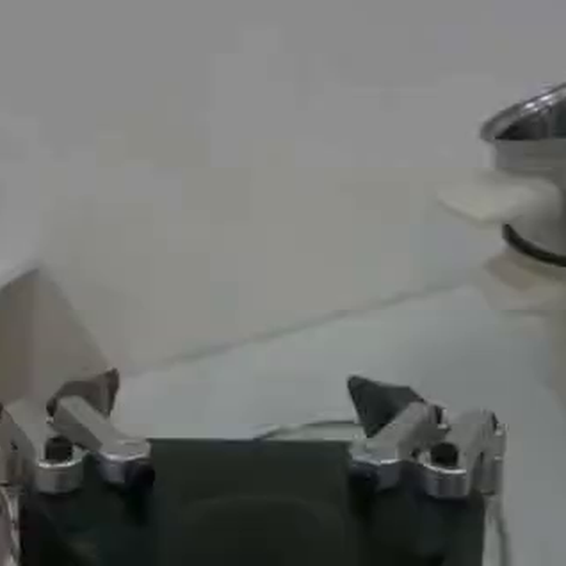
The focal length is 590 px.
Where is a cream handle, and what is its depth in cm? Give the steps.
Pixel: (501, 198)
Edge pixels: (438, 197), (559, 197)
Size in pixels = 559 - 438 = 121 px
True size ≈ 7.4 cm
Depth = focal length × true size / size in pixels = 590 × 7.4 / 121 = 36.1 cm
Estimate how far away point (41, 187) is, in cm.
79.5
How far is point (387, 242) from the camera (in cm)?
73.3
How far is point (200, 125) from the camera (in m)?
0.734
